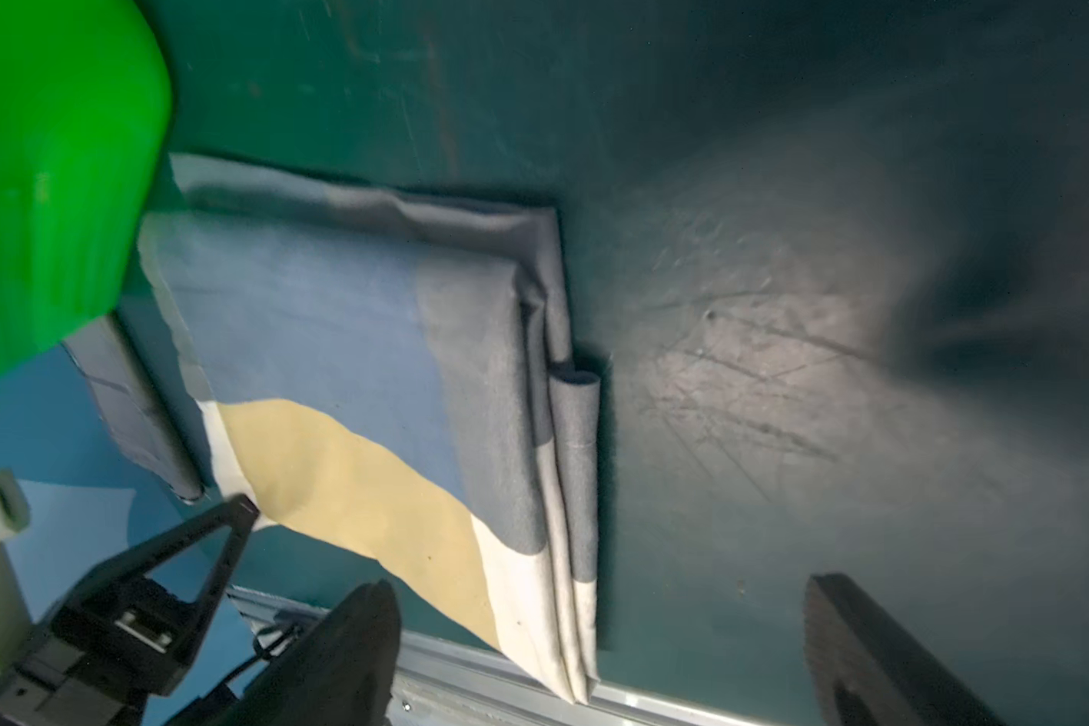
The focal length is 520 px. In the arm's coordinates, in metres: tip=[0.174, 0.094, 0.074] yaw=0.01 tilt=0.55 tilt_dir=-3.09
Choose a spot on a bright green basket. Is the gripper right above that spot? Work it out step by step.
Bright green basket: at (8, 64)
Spot straight below the gripper: (718, 416)
Gap right in the picture ≈ -0.242 m
Gap up in the picture ≈ 0.081 m
Picture right, in the arm's axes = (cos(yaw), sin(yaw)) = (cos(0.01), sin(0.01)) = (1.000, 0.010)
Picture up, in the arm's axes = (-sin(yaw), cos(yaw)) = (-0.010, 1.000)
Move = gap right × picture right + gap up × picture up = -0.242 × (1.000, 0.010) + 0.081 × (-0.010, 1.000) = (-0.243, 0.079) m
New position = tip + move = (0.174, 0.094) + (-0.243, 0.079) = (-0.069, 0.173) m
Length of the move = √((-0.243)² + 0.079²) = 0.256 m
Lined up (within 0.02 m)? 0.256 ≥ 0.02, so no
